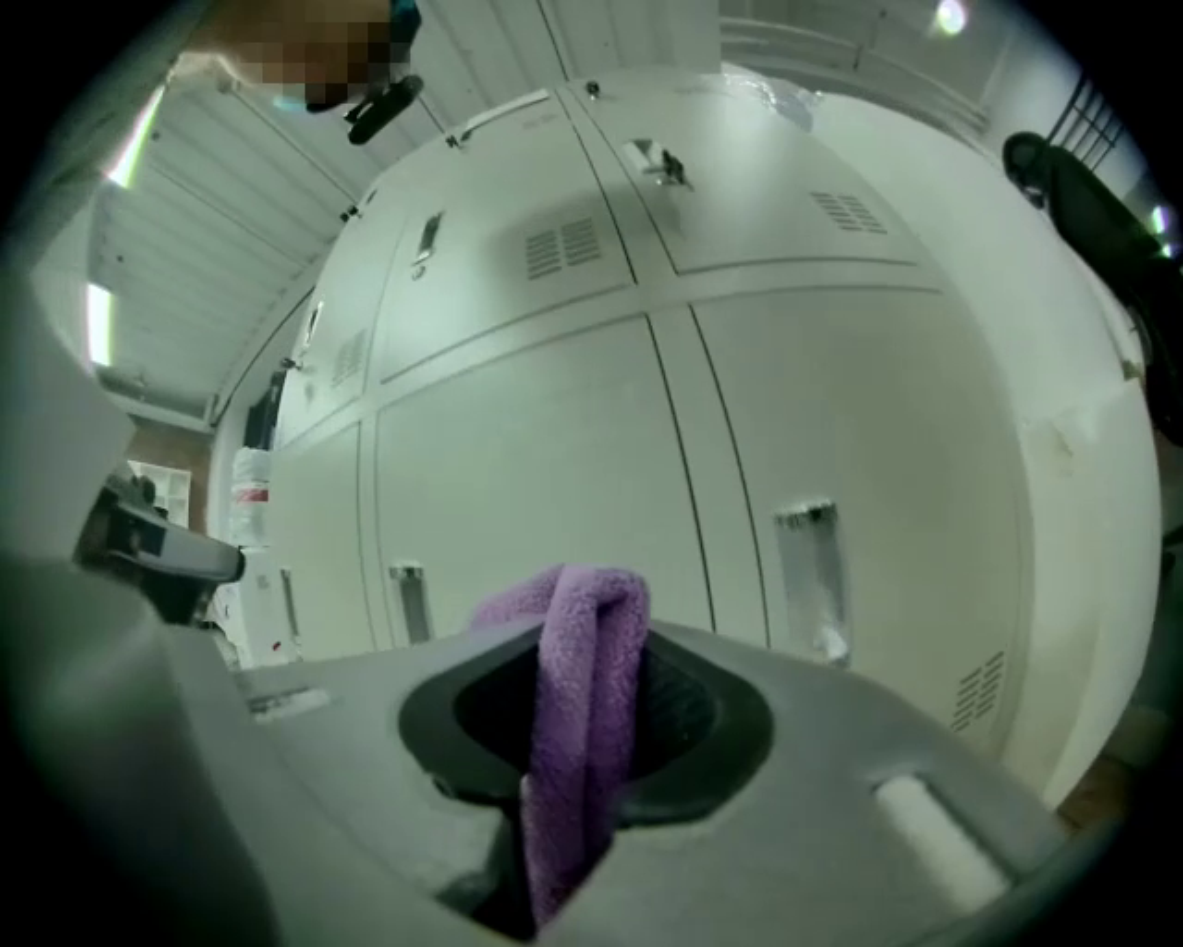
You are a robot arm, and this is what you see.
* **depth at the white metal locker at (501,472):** 189 mm
